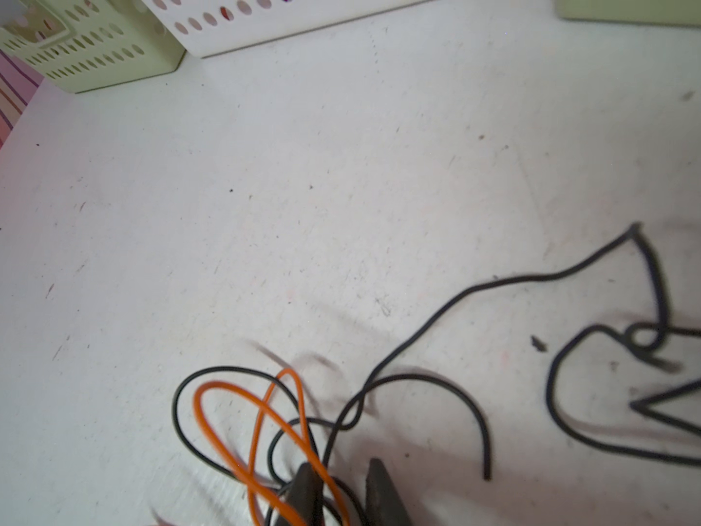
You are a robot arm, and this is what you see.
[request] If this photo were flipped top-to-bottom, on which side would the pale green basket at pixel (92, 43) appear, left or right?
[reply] Left
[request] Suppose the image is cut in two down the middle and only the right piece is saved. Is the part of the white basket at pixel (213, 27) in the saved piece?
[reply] No
